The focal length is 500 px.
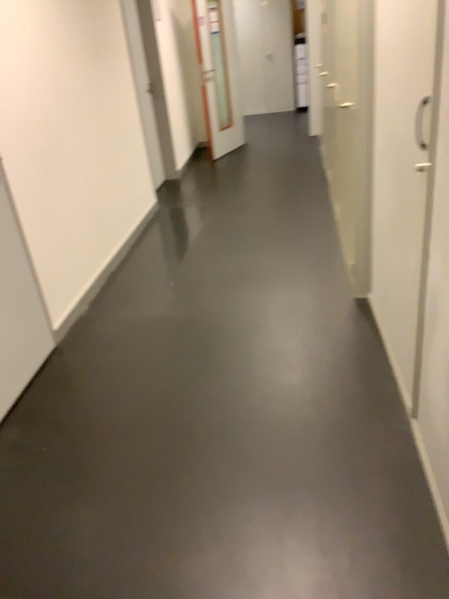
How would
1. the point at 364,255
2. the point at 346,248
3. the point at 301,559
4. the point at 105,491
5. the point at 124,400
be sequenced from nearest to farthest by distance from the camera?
the point at 301,559
the point at 105,491
the point at 124,400
the point at 364,255
the point at 346,248

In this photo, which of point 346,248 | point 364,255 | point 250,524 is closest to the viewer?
point 250,524

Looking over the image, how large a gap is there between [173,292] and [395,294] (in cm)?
163

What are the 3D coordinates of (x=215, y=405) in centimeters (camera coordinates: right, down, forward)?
(-4, 47, 213)

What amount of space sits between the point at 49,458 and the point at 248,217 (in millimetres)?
2790

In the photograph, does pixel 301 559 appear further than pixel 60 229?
No

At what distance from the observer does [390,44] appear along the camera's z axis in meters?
1.65

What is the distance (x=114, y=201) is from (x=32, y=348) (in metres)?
1.69

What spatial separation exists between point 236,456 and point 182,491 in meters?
0.24

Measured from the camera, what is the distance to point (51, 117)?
2887mm

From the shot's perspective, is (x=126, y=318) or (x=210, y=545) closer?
(x=210, y=545)

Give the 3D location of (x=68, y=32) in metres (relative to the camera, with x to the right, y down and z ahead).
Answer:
(-0.98, -1.64, 3.16)

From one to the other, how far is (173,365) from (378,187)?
123 cm

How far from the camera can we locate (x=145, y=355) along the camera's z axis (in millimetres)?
2523

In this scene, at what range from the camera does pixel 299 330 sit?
8.44 ft

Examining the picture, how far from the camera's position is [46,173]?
2809mm

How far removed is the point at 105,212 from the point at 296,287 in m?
1.60

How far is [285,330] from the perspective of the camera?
2.59 metres

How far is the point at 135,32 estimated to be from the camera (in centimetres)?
462

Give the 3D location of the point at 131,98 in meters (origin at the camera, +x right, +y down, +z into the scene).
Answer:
(-0.82, -1.72, 4.45)

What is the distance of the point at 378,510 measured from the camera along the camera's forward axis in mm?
1582

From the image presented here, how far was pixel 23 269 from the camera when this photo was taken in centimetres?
255

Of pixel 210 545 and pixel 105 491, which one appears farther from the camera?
pixel 105 491
